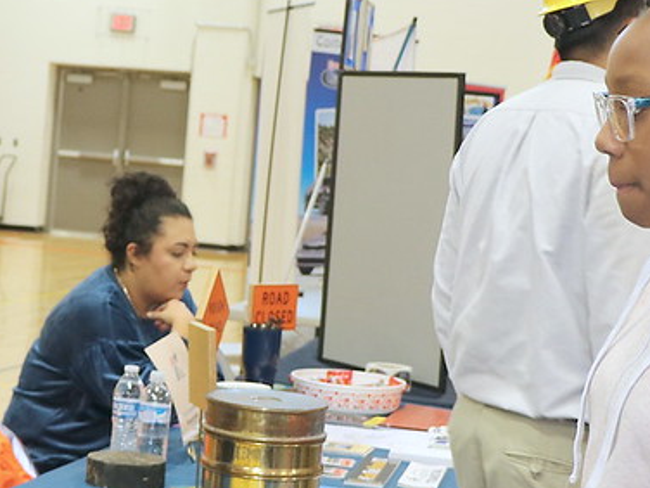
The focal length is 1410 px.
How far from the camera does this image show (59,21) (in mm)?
14417

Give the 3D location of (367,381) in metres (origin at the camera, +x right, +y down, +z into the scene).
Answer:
(0.12, 0.38, 3.99)

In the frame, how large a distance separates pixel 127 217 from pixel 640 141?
243cm

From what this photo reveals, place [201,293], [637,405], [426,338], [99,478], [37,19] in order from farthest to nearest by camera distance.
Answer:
[37,19]
[201,293]
[426,338]
[99,478]
[637,405]

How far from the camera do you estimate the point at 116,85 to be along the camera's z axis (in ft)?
48.1

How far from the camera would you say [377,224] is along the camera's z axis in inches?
207

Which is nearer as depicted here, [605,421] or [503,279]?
[605,421]

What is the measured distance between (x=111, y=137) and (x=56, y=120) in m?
0.62

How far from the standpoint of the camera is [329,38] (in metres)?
7.23

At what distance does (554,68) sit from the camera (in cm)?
273

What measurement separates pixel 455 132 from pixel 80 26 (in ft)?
32.8

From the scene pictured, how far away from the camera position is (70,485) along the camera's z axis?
259 cm

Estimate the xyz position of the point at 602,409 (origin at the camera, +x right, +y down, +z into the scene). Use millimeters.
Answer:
(285, 170, 1496)

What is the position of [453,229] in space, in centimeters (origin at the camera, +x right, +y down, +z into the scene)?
(25, -3, 278)

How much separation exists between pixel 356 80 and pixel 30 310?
519 cm

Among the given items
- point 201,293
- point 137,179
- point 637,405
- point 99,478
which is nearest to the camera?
point 637,405

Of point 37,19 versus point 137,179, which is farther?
point 37,19

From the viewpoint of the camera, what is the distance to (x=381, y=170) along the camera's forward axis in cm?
524

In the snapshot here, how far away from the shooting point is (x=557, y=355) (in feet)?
8.39

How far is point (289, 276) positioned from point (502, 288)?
4287mm

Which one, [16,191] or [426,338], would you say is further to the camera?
[16,191]

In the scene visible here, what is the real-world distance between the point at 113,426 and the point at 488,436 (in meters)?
0.88

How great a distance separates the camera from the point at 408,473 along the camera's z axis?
120 inches
